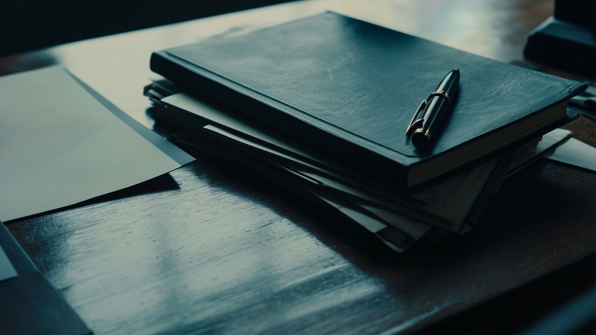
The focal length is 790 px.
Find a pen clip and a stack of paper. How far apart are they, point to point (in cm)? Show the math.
Pen clip: at (414, 119), depth ≈ 64.8 cm
Stack of paper: at (339, 182), depth ≈ 64.2 cm
Difference in the image plane ≈ 8.0 cm
Depth difference = 64.8 - 64.2 = 0.6 cm
Straight-line distance = sqrt(difference in the image plane^2 + depth difference^2) = sqrt(8.0^2 + 0.6^2) = 8.0 cm
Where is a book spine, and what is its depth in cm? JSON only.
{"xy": [284, 123], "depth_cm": 68.5}
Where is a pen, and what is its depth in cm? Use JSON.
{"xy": [433, 111], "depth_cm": 65.2}
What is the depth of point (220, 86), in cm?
73.8
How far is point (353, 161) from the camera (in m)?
0.636
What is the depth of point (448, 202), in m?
0.609
